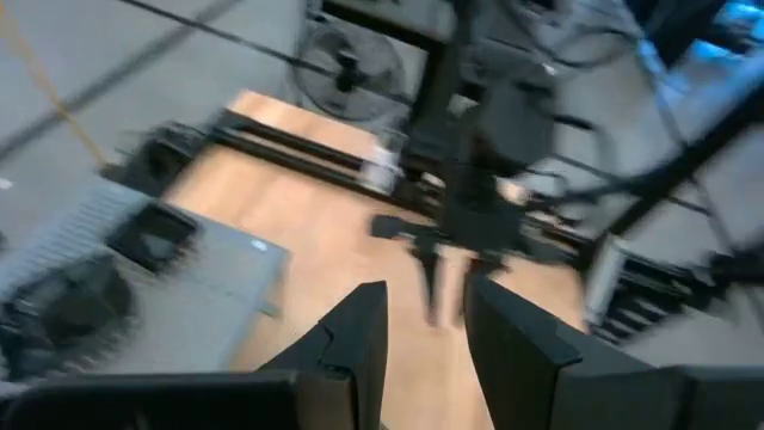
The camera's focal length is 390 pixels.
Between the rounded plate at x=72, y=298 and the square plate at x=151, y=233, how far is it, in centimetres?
about 8.7cm

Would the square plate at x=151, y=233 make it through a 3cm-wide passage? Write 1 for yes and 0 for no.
0

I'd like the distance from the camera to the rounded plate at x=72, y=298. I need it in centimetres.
about 31.3cm

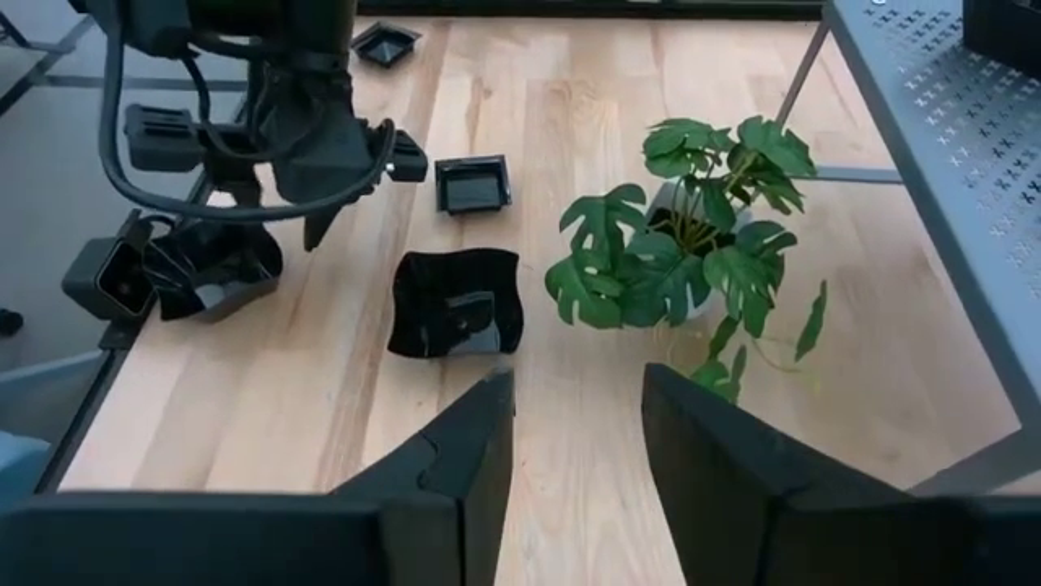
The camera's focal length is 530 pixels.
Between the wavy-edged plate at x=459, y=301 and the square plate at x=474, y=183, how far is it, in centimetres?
about 13.6cm

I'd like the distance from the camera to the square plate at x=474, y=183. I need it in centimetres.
about 46.3cm

